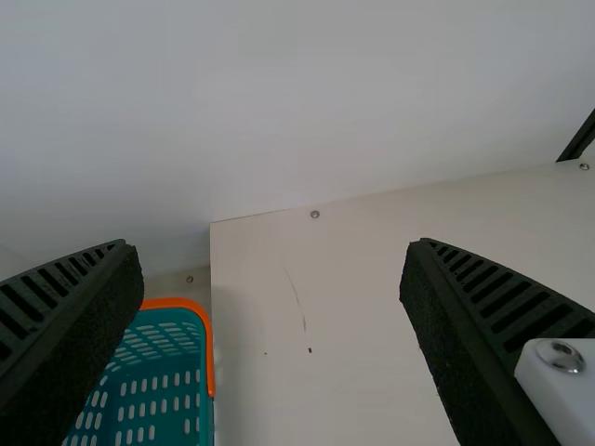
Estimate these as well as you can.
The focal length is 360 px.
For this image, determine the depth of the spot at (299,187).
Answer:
Its depth is about 21.8 inches.
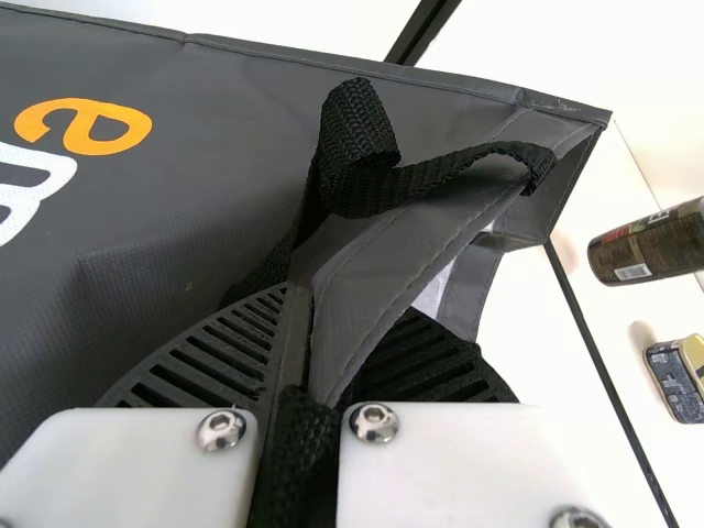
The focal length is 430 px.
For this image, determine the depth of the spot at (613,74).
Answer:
Its depth is about 22.7 inches.
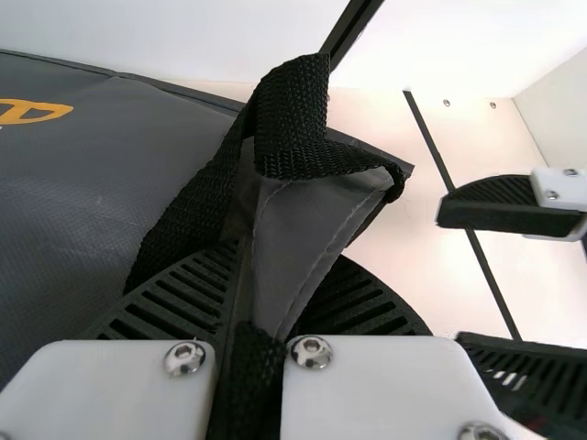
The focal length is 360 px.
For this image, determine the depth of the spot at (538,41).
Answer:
Its depth is about 21.5 inches.
